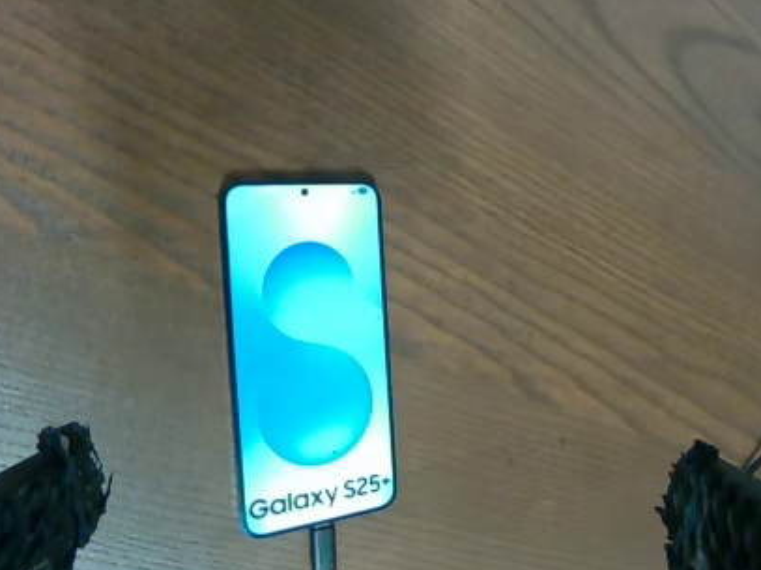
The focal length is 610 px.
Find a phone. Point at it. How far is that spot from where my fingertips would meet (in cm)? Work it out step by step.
Where the fingertips would meet: at (376, 486), depth ≈ 9.5 cm
Phone: at (300, 221), depth ≈ 27.3 cm
Ahead = object depth - fingertip depth = 27.3 - 9.5 = 17.8 cm
Right of the fingertips ≈ -3.6 cm
Down from the fingertips ≈ -5.6 cm
Straight-line distance = sqrt(ahead^2 + right^2 + down^2) = sqrt(17.8^2 + (-3.6)^2 + (-5.6)^2) = 19.0 cm
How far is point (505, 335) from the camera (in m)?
0.333
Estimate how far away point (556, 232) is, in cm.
34.8
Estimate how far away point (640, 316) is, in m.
0.377
